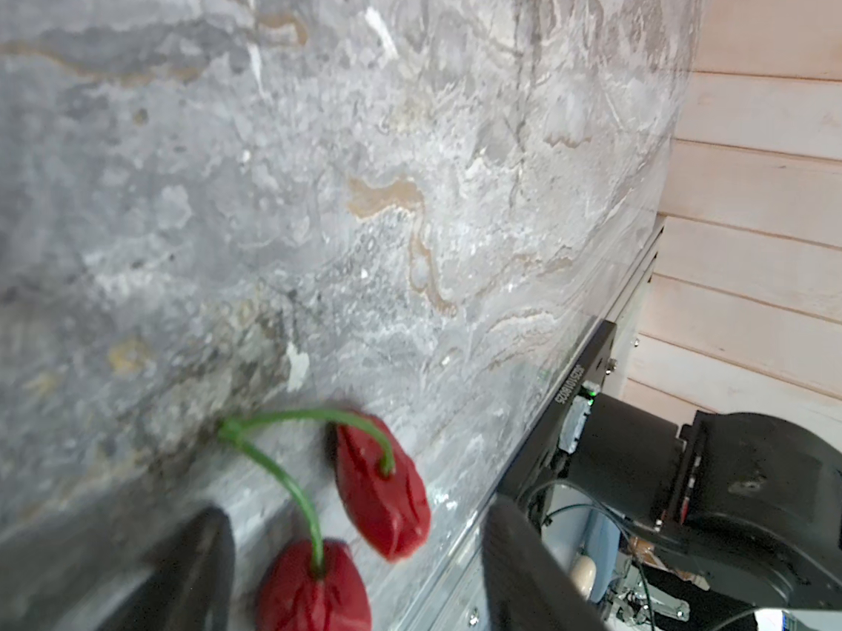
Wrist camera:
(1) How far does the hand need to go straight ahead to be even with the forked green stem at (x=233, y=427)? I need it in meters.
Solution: About 0.007 m.
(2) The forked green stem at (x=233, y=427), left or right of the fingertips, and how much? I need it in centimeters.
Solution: 2.2 cm to the left, approximately.
